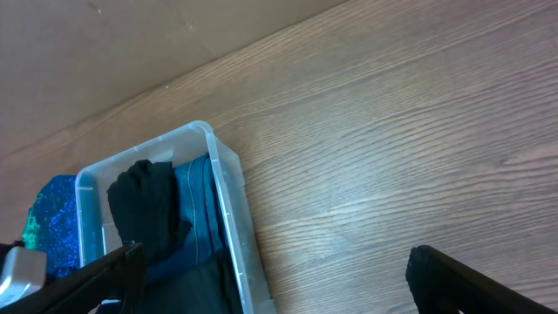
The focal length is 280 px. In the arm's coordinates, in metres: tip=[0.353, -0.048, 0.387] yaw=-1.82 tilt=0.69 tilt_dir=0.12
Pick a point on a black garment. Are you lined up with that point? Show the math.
Black garment: pixel (142, 192)
Going straight down, the gripper lands at: (346, 225)
Offset right in the image ≈ -0.317 m
Offset up in the image ≈ 0.051 m
Image right, in the arm's axes = (cos(yaw), sin(yaw)) = (cos(-1.82), sin(-1.82)) = (-0.247, -0.969)
Image up, in the arm's axes = (-sin(yaw), cos(yaw)) = (0.969, -0.247)
Move = offset right · image right + offset up · image up = -0.317 · (-0.247, -0.969) + 0.051 · (0.969, -0.247) = (0.128, 0.295) m
Goal = tip + move = (0.353, -0.048) + (0.128, 0.295) = (0.481, 0.247) m
Length of the move = √(0.128² + 0.295²) = 0.322 m
Lined up (within 0.02 m)? 0.322 ≥ 0.02, so no
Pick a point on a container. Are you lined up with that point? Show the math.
Container: pixel (180, 145)
Going straight down, the gripper lands at: (346, 225)
Offset right in the image ≈ -0.258 m
Offset up in the image ≈ 0.129 m
Image right, in the arm's axes = (cos(yaw), sin(yaw)) = (cos(-1.82), sin(-1.82)) = (-0.247, -0.969)
Image up, in the arm's axes = (-sin(yaw), cos(yaw)) = (0.969, -0.247)
Move = offset right · image right + offset up · image up = -0.258 · (-0.247, -0.969) + 0.129 · (0.969, -0.247) = (0.189, 0.218) m
Goal = tip + move = (0.353, -0.048) + (0.189, 0.218) = (0.542, 0.170) m
Length of the move = √(0.189² + 0.218²) = 0.289 m
Lined up (within 0.02 m)? 0.289 ≥ 0.02, so no
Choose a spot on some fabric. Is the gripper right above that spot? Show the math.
Fabric: pixel (198, 201)
Going straight down, the gripper lands at: (346, 225)
Offset right in the image ≈ -0.236 m
Offset up in the image ≈ 0.037 m
Image right, in the arm's axes = (cos(yaw), sin(yaw)) = (cos(-1.82), sin(-1.82)) = (-0.247, -0.969)
Image up, in the arm's axes = (-sin(yaw), cos(yaw)) = (0.969, -0.247)
Move = offset right · image right + offset up · image up = -0.236 · (-0.247, -0.969) + 0.037 · (0.969, -0.247) = (0.094, 0.220) m
Goal = tip + move = (0.353, -0.048) + (0.094, 0.220) = (0.447, 0.172) m
Length of the move = √(0.094² + 0.220²) = 0.239 m
Lined up (within 0.02 m)? 0.239 ≥ 0.02, so no
